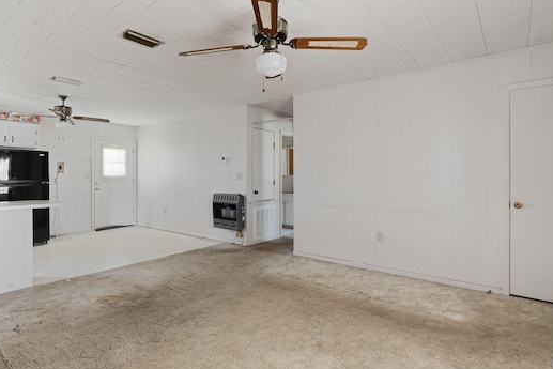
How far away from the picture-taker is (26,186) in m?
5.55

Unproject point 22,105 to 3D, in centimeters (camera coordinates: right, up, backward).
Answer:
(-446, 139, -527)

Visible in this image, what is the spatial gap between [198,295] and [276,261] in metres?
1.61

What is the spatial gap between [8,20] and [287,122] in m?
5.02

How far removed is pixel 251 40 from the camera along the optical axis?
113 inches

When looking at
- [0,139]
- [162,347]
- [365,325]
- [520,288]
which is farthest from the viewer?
[0,139]

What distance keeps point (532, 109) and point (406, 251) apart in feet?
6.60

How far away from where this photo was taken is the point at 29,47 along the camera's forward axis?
9.66 ft

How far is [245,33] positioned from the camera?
2.74 m

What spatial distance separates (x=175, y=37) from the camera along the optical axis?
282 centimetres

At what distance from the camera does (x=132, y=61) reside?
3.39 m

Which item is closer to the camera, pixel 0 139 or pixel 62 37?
pixel 62 37

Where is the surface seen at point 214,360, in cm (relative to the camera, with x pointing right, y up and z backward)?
(-43, -121, -217)

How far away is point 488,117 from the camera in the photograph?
354 centimetres

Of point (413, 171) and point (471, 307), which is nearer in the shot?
point (471, 307)

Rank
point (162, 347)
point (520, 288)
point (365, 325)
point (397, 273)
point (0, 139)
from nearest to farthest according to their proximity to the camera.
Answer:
point (162, 347)
point (365, 325)
point (520, 288)
point (397, 273)
point (0, 139)

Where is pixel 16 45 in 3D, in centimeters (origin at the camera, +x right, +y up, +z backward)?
(-252, 135, -289)

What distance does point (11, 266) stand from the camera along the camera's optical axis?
3.40 meters

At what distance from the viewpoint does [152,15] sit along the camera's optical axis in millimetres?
2411

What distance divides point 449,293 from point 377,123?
7.15ft

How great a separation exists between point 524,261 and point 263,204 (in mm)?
3946

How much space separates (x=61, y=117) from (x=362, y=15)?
4.57 metres

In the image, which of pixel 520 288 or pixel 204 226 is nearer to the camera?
pixel 520 288
